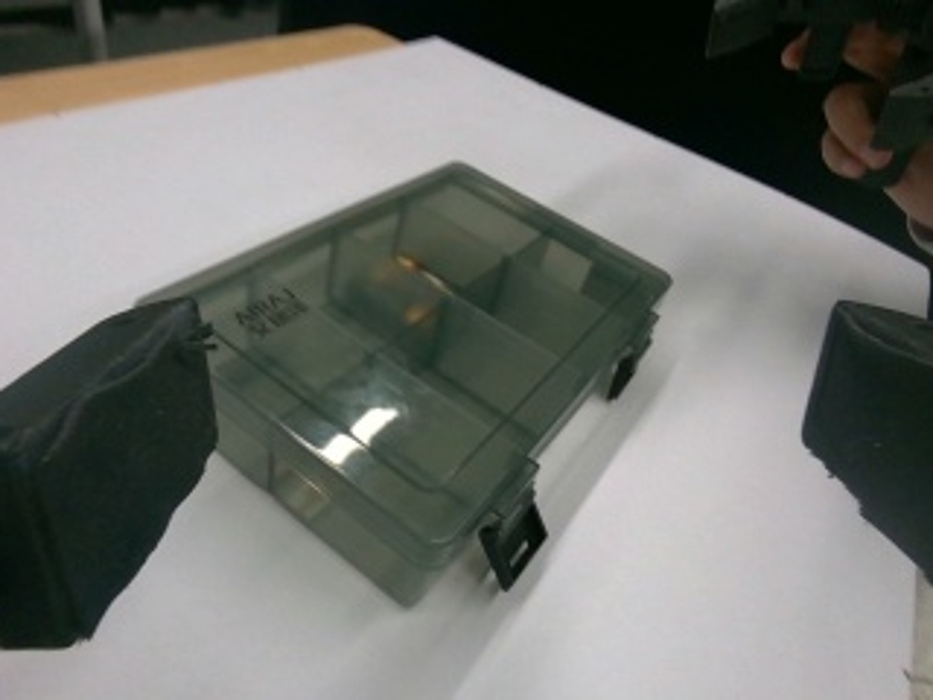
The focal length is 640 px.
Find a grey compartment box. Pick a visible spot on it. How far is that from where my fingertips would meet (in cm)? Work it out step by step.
Where the fingertips would meet: pixel (520, 361), depth ~ 11.2 cm
Grey compartment box: pixel (427, 325), depth ~ 25.5 cm
Forward = object depth - fingertip depth = 25.5 - 11.2 = 14.3 cm
Right of the fingertips ~ -2.5 cm
Down from the fingertips ~ -1.2 cm
Straight-line distance = sqrt(forward**2 + right**2 + down**2) = sqrt(14.3**2 + (-2.5)**2 + (-1.2)**2) = 14.6 cm
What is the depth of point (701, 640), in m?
0.221
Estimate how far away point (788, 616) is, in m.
0.236
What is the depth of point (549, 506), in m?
0.249
